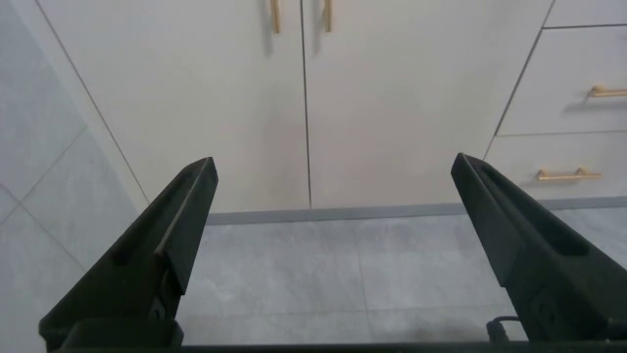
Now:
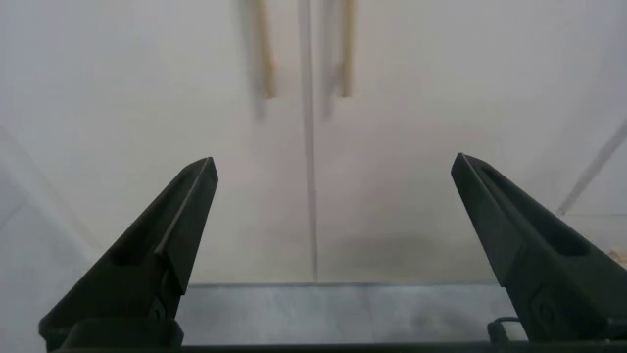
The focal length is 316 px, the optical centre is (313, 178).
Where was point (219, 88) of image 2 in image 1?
[242, 27]
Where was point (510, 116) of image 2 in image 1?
[445, 50]
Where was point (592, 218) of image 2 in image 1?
[522, 143]
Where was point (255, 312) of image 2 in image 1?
[260, 240]
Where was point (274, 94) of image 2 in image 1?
[279, 30]
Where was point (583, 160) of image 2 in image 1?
[505, 88]
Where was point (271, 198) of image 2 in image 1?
[276, 121]
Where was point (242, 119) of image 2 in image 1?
[257, 51]
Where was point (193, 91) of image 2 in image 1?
[224, 29]
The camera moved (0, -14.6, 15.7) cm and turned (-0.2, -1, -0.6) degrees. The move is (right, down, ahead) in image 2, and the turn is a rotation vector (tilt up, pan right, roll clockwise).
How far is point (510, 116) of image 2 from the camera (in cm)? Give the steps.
In image 1: (445, 50)
Lens distortion: small
Without the rotation = (445, 50) rotated by (0.2, 1, 0.6) degrees = (453, 49)
Disparity in y = 49 - 116 = -67 px
Pixels from centre = 49 - 178 = -129 px
Depth = (focal length * move down - pixels from centre * move ahead) / disparity = (316 * (-14.6) - (-129) * 15.7) / (-67) = (-4613.6 - (-2025.3)) / (-67) = -2588.3 / (-67) = 38.6 cm
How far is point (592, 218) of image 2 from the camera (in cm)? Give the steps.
In image 1: (522, 143)
Lens distortion: too large to triangulate
Depth ~ 53.5 cm
